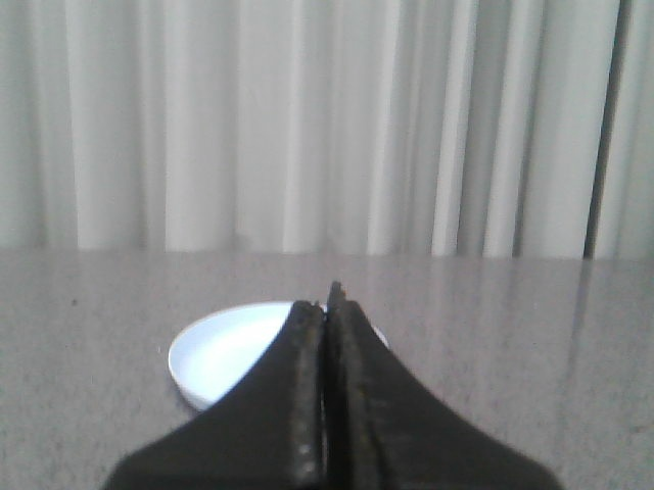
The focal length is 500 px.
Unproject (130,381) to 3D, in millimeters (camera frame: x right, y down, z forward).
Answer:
(-157, 126, 401)

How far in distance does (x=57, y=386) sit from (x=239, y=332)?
0.508ft

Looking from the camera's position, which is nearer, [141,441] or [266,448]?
[266,448]

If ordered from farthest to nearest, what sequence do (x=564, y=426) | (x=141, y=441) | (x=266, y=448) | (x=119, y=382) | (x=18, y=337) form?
(x=18, y=337) > (x=119, y=382) > (x=564, y=426) > (x=141, y=441) > (x=266, y=448)

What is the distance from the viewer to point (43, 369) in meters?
0.415

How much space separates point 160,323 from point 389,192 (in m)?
0.394

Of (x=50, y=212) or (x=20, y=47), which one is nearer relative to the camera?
(x=20, y=47)

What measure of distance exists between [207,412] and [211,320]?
415 millimetres

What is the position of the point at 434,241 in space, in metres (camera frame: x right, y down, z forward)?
(0.169, 0.030, 0.792)

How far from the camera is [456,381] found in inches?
16.32

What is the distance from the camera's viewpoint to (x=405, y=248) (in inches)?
31.57

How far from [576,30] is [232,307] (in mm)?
630

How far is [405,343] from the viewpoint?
1.572ft

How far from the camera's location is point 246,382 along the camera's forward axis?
81 millimetres

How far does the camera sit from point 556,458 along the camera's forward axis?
0.326m

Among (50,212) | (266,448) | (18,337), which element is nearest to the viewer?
(266,448)

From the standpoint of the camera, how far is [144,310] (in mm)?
538

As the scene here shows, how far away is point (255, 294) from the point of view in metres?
0.599

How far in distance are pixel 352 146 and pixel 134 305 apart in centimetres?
38.6

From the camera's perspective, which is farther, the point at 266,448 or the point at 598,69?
the point at 598,69

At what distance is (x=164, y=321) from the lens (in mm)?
517

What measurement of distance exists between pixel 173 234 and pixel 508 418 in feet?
1.784

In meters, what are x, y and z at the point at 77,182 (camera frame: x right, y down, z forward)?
(-0.357, -0.057, 0.719)
